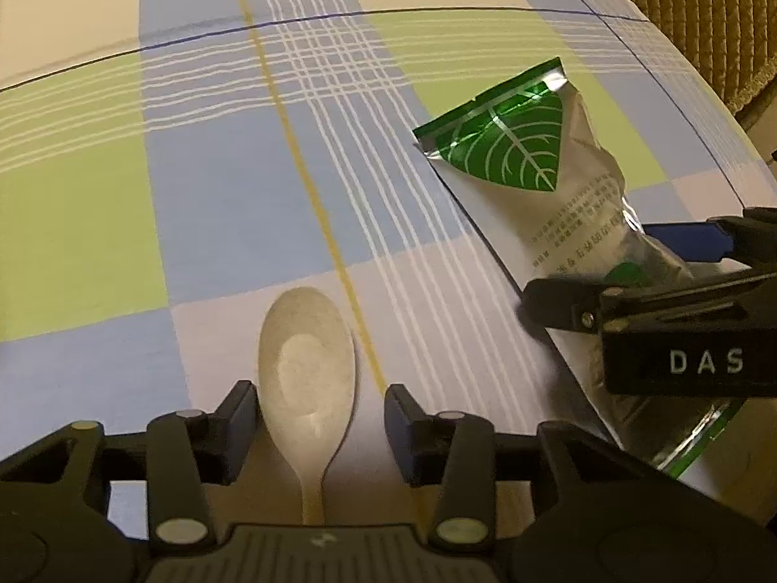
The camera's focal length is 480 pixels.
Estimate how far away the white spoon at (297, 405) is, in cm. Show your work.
Real size ≈ 3.0 cm
Opposite edges: (260, 405), (353, 406)
Size in pixels = √((353 − 260)² + (406 − 405)²) = 93 px
Depth = focal length × real size ÷ size in pixels = 480 × 3.0 ÷ 93 = 15.5 cm
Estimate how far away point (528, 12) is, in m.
0.305
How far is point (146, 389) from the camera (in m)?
0.167
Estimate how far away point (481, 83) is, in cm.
25.8
